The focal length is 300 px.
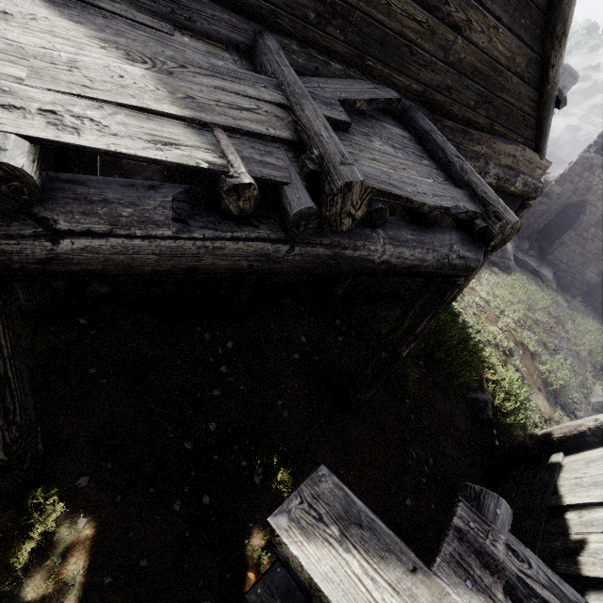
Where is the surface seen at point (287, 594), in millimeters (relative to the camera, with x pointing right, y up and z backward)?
(-147, -3155, -3252)

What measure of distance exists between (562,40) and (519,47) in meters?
0.61

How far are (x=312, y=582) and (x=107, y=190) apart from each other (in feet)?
7.46

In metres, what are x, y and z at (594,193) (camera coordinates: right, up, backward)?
(17.22, 6.35, -17.75)

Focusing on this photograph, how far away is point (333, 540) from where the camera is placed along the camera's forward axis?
5.20 feet

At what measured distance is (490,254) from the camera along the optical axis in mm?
8125

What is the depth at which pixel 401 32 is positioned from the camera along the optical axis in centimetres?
358

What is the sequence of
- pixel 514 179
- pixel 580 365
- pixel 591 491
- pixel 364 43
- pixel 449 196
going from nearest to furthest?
1. pixel 449 196
2. pixel 364 43
3. pixel 591 491
4. pixel 514 179
5. pixel 580 365

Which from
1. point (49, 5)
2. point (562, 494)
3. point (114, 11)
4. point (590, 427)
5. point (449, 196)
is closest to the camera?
point (49, 5)

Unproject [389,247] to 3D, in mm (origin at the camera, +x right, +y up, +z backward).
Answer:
(809, 498, -2770)

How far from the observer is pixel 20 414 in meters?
2.40

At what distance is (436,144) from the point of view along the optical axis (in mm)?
3863

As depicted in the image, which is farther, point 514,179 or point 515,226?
point 514,179

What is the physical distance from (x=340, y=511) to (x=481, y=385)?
784cm

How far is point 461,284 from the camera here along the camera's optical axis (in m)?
3.86

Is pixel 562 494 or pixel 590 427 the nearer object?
pixel 562 494

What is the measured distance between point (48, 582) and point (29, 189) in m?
3.65

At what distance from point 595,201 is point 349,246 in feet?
77.1

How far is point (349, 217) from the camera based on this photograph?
7.64 ft

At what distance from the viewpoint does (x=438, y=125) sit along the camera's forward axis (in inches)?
187

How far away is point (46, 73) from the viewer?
1.65 m

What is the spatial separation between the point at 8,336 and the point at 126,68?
1.87 metres

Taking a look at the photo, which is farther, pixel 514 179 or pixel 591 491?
pixel 514 179
